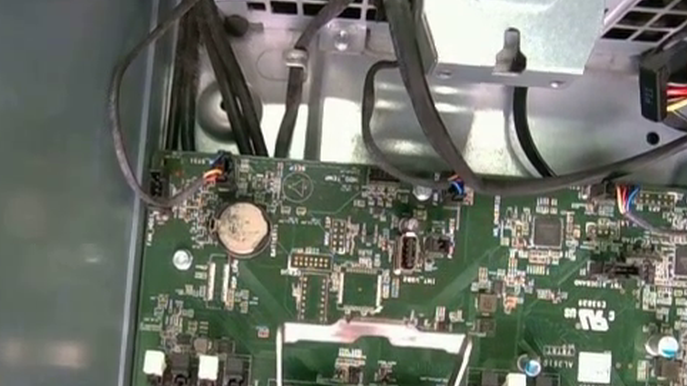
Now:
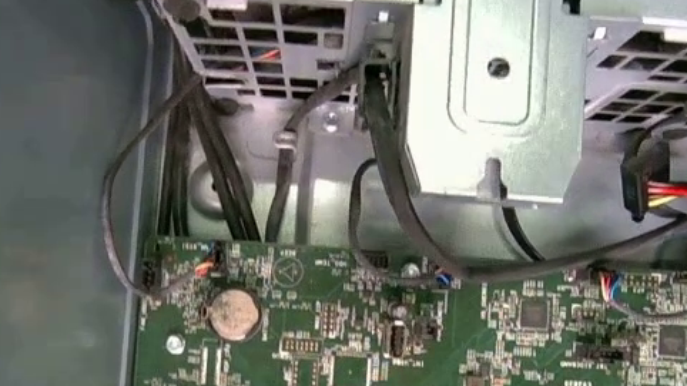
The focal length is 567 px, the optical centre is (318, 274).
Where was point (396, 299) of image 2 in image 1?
[408, 215]
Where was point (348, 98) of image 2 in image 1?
[360, 13]
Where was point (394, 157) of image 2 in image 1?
[410, 35]
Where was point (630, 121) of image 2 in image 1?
[646, 40]
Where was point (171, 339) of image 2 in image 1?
[178, 254]
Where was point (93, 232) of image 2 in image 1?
[101, 127]
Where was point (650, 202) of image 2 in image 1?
[669, 107]
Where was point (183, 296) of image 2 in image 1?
[190, 212]
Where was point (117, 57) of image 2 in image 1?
out of view
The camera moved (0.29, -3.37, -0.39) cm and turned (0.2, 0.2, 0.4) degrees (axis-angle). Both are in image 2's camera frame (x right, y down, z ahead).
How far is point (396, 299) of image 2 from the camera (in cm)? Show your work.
In image 1: (408, 215)
Lens distortion: small
Corrected for the turn = (408, 215) rotated by (-0.2, -0.2, -0.4) degrees = (406, 216)
Shift in y = 216 − 299 = -83 px
Pixels from centre = 216 − 274 = -58 px
Depth = (focal length × move down − pixels from centre × move ahead) / shift = (567 × (-3.37) − (-58) × (-0.39)) / (-83) = (-1910.79 − 22.62) / (-83) = -1933.41 / (-83) = 23.3 cm
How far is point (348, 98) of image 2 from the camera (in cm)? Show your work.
In image 1: (360, 13)
Lens distortion: small
Corrected for the turn = (360, 13) rotated by (-0.2, -0.2, -0.4) degrees = (356, 15)
Shift in y = 15 − 98 = -83 px
Pixels from centre = 15 − 274 = -259 px
Depth = (focal length × move down − pixels from centre × move ahead) / shift = (567 × (-3.37) − (-259) × (-0.39)) / (-83) = (-1910.79 − 101.01) / (-83) = -2011.8 / (-83) = 24.2 cm
